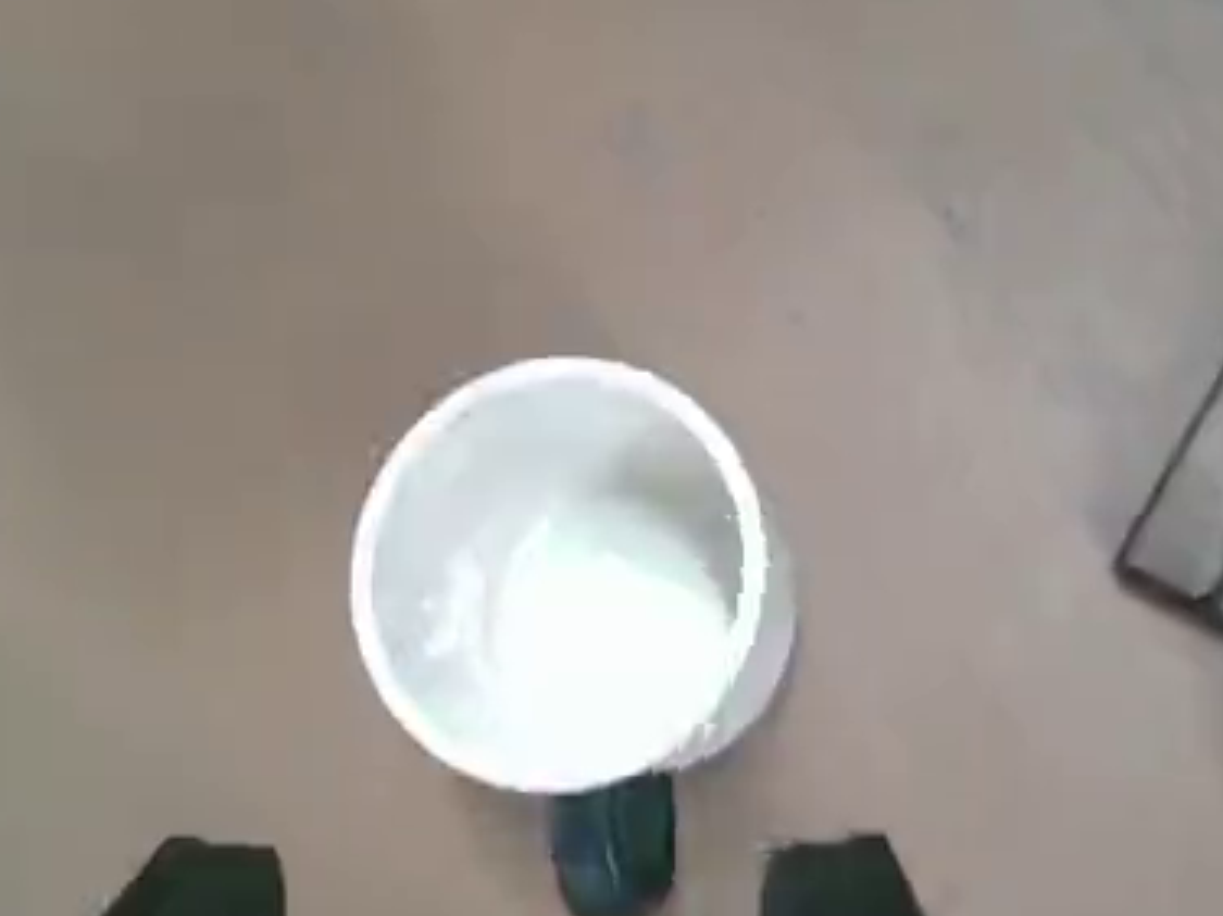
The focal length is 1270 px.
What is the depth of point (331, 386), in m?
0.40
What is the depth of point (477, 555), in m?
0.33
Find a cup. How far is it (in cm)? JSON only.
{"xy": [572, 572], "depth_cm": 36.0}
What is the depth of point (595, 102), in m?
0.40
